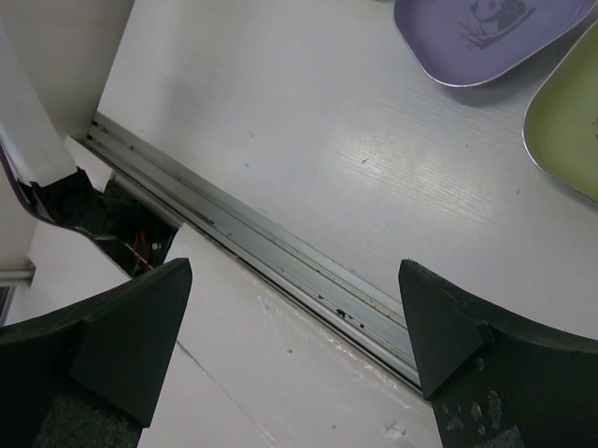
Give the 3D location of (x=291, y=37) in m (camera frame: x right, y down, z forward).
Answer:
(-0.019, -0.225, 0.445)

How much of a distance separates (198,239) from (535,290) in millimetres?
386

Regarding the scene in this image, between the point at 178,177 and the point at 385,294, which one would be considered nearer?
the point at 385,294

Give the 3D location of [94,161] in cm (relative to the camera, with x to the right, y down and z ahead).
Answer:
(-38.0, -10.7, 65.1)

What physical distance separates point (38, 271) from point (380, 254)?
727mm

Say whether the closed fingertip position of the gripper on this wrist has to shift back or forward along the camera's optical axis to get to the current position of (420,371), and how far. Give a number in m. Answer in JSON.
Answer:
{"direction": "back", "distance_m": 0.029}

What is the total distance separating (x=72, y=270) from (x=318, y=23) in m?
0.596

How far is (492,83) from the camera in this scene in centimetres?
32.2

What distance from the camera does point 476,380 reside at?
0.081 m

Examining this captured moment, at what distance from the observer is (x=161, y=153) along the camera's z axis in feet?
1.860

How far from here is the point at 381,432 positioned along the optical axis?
13.42 inches

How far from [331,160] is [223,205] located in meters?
0.168

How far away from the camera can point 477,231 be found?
31.8 centimetres

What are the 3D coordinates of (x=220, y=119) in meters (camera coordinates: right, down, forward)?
(-0.118, -0.139, 0.501)

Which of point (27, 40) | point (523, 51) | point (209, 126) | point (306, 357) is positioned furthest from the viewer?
point (27, 40)

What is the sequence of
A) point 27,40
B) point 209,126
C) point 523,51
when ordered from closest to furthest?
point 523,51, point 209,126, point 27,40

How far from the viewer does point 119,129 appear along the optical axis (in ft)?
2.104

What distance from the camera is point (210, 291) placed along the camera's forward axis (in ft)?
1.551

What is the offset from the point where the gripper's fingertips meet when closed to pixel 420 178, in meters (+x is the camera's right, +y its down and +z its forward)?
(0.114, -0.060, 0.199)

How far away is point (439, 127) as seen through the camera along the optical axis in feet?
1.126

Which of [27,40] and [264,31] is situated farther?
[27,40]

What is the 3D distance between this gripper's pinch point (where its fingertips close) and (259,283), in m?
0.293

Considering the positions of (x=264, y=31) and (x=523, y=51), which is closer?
(x=523, y=51)

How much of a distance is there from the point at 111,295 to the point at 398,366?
308 millimetres

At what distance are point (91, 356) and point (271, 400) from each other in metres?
0.371

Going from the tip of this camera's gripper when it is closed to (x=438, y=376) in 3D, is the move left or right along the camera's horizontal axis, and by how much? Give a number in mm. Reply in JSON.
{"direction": "right", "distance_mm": 43}

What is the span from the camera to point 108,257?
604 millimetres
